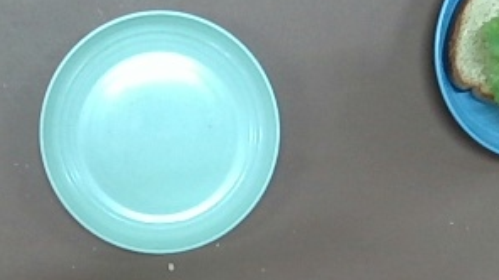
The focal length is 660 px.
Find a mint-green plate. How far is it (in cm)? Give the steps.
Pixel: (160, 129)
Edges: (160, 10), (160, 253)
Apparent size = 253 − 10 = 243 px
Actual size ≈ 20.2 cm
Depth = focal length × actual size / apparent size = 660 × 20.2 / 243 = 54.9 cm
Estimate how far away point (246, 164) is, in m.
0.56
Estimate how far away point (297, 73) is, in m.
0.56
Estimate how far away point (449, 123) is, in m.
0.58
